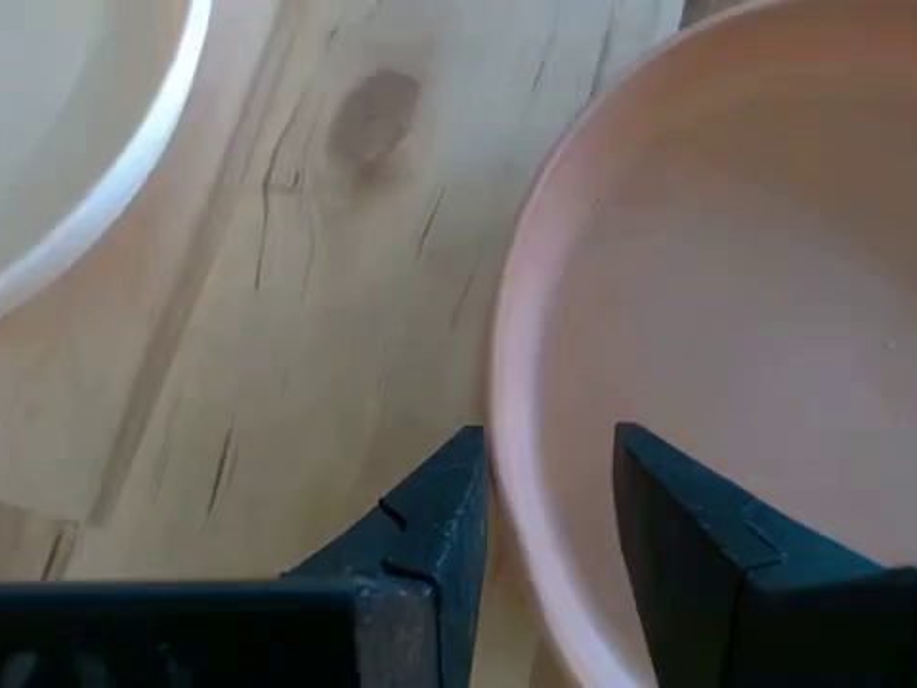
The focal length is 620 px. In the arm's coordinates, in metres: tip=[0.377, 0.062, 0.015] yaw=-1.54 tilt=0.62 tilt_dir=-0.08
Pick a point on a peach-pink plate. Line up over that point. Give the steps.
Peach-pink plate: at (799, 285)
Spot straight below the gripper: (536, 461)
Error right in the image: about 0.064 m
Error up in the image: about 0.042 m
Image right, in the arm's axes = (cos(yaw), sin(yaw)) = (cos(-1.54), sin(-1.54)) = (0.031, -1.000)
Image up, in the arm's axes = (-sin(yaw), cos(yaw)) = (1.000, 0.031)
Move = error right * image right + error up * image up = 0.064 * (0.031, -1.000) + 0.042 * (1.000, 0.031) = (0.044, -0.063) m
New position = tip + move = (0.377, 0.062) + (0.044, -0.063) = (0.421, -0.001) m
Length of the move = sqrt(0.044^2 + (-0.063)^2) = 0.077 m
Lined up before the move (within 0.02 m)? 0.077 >= 0.02, so no
